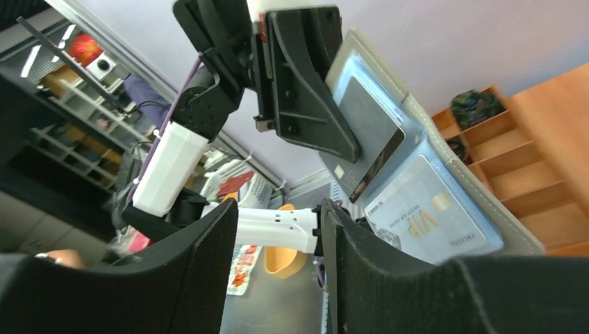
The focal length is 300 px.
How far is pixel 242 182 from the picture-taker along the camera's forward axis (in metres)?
0.996

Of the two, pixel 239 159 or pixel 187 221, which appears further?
pixel 239 159

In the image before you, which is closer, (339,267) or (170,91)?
(339,267)

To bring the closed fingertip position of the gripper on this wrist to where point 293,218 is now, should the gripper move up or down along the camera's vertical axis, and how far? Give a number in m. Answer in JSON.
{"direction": "down", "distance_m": 0.070}

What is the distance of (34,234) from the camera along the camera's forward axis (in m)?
3.445

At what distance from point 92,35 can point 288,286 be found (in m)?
0.693

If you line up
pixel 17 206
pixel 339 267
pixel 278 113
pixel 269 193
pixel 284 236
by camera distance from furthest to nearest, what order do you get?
pixel 17 206 > pixel 269 193 > pixel 284 236 > pixel 278 113 > pixel 339 267

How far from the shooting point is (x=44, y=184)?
3627mm

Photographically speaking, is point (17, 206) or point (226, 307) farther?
point (17, 206)

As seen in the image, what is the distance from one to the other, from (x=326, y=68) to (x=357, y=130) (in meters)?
0.061

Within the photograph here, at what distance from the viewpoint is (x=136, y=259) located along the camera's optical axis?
0.073 m

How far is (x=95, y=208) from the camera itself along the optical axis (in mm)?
3978

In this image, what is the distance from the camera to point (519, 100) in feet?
1.859

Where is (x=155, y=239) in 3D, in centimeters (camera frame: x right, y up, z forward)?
(-20.9, -11.3, 45.6)

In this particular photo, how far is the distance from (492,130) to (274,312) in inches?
22.36

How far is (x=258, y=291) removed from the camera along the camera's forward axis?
0.730 m

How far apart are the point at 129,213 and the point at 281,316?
385 mm

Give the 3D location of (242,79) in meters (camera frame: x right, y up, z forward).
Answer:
(-0.053, 0.091, 0.318)

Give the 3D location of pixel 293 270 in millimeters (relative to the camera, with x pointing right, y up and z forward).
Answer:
(4, -238, 678)

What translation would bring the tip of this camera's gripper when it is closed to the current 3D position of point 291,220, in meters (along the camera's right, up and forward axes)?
(0.005, -0.072, 0.352)

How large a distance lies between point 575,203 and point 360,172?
0.389 m

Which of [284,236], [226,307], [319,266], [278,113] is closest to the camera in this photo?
[278,113]

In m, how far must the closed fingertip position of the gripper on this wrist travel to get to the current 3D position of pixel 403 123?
0.082

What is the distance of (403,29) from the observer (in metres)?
0.559

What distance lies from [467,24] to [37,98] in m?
4.797

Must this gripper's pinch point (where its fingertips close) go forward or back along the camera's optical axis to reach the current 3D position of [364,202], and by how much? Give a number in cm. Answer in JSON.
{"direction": "forward", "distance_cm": 6.9}

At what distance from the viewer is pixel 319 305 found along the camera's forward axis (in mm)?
584
